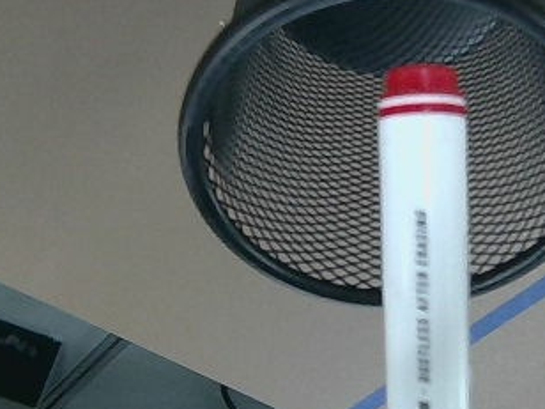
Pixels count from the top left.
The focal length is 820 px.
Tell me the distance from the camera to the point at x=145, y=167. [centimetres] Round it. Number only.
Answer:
32
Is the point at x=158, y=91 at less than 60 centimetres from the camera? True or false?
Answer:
true
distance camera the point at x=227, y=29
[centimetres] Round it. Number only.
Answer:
16
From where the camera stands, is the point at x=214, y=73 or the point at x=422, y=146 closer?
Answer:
point at x=422, y=146
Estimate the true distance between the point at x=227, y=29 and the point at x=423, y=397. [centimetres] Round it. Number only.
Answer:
8
